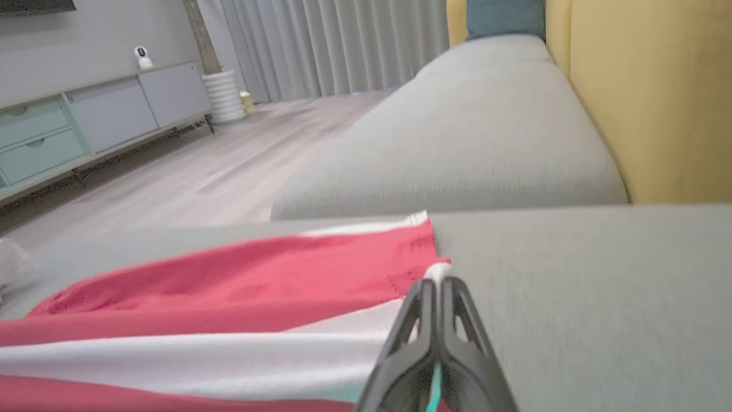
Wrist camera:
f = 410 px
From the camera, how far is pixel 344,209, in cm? 63.9 cm
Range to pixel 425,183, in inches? 23.8 in
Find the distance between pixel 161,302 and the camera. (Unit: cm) 31.5 cm
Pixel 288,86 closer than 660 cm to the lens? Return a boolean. True
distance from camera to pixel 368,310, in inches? 9.6 in
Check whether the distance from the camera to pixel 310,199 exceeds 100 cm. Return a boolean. False
